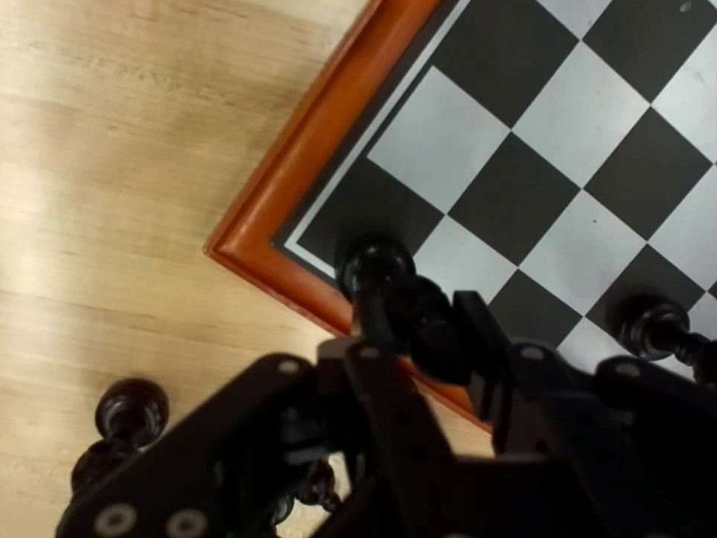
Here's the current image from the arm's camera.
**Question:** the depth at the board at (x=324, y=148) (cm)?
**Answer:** 20.7 cm.

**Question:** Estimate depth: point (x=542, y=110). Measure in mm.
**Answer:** 213 mm.

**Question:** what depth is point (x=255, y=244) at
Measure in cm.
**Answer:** 21.5 cm.

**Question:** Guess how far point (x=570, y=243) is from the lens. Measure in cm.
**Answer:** 23.2 cm.

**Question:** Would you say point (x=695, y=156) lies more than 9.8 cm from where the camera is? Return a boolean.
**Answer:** True

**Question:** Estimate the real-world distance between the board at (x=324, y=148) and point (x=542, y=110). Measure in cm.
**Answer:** 8.4 cm.

